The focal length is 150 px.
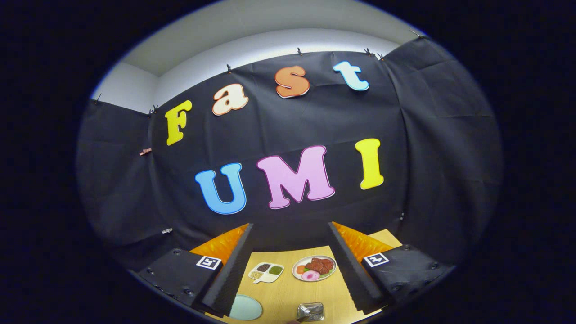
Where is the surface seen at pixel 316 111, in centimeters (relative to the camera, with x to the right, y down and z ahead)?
(13.4, -34.6, 73.4)

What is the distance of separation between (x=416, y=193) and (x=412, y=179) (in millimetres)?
103

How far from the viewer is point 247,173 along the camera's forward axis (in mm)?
756

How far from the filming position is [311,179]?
2.428ft

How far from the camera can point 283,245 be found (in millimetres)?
773

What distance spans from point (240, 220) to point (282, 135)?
0.598m

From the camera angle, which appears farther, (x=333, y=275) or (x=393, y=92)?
(x=393, y=92)

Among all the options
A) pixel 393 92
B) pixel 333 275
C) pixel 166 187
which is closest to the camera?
pixel 333 275

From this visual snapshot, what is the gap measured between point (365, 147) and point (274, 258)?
2.899 feet

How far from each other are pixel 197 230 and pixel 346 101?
137.0cm

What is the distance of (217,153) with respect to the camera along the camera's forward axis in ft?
2.493

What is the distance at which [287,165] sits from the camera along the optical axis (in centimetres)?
74.3

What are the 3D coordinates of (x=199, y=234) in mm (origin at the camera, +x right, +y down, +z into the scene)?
(-676, 559, 815)

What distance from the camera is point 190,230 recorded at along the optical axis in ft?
2.688

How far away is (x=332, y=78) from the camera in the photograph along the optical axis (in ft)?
2.365

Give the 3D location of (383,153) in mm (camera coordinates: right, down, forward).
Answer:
(524, -96, 722)

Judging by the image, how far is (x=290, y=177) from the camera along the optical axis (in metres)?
0.744

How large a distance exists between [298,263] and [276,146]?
69.3cm

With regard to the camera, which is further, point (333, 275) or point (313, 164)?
point (313, 164)

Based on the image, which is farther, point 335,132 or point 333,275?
point 335,132

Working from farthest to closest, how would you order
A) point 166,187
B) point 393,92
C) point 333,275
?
point 166,187 → point 393,92 → point 333,275

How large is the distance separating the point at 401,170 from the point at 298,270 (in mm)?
854

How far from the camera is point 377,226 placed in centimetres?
74.3
